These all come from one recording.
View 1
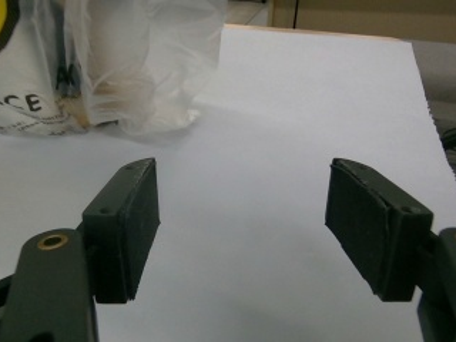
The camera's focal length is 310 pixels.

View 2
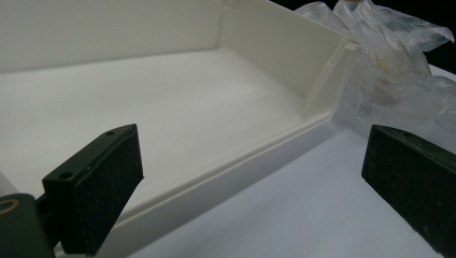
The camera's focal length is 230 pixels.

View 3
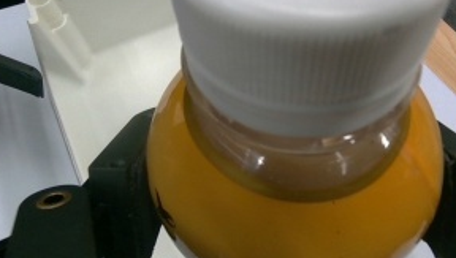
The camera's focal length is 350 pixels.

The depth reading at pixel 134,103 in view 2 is two hundred nine millimetres.
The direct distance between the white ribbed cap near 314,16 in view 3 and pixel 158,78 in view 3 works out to three hundred twenty millimetres.
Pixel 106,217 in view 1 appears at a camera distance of seventy millimetres.
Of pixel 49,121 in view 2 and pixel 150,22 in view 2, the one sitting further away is pixel 150,22 in view 2.
